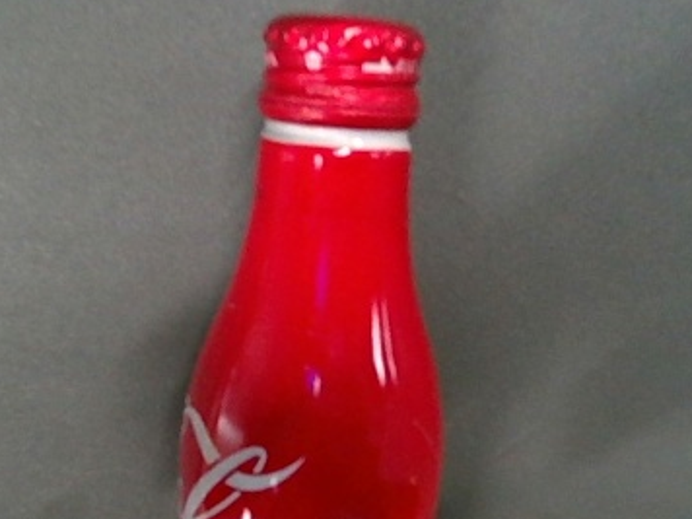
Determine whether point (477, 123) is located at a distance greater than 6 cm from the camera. Yes.
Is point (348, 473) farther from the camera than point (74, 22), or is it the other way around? point (74, 22)
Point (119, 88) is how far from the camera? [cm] 15.0
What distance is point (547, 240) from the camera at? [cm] 16.5
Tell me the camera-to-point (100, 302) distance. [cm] 15.9
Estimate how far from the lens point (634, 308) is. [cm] 17.0
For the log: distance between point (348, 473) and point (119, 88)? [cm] 8.8
